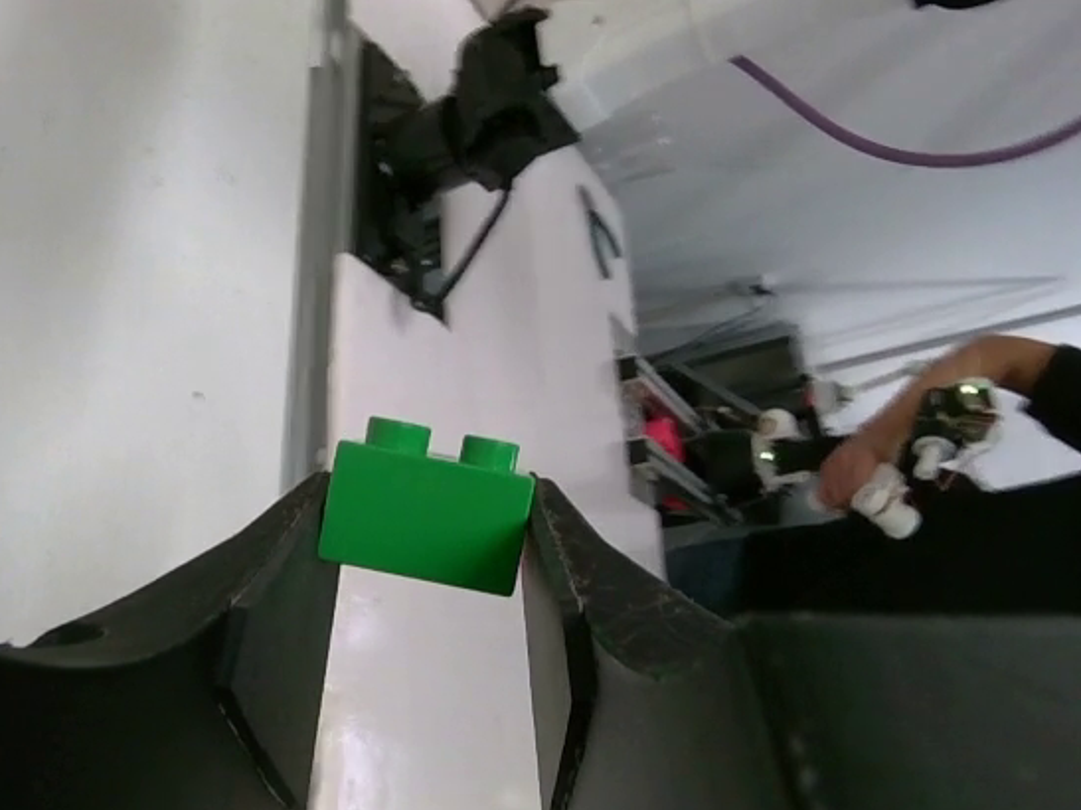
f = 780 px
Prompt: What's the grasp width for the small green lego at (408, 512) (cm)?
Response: 2.0

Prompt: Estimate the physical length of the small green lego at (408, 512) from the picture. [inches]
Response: 1.2

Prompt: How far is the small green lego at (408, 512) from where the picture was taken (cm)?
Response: 11.9

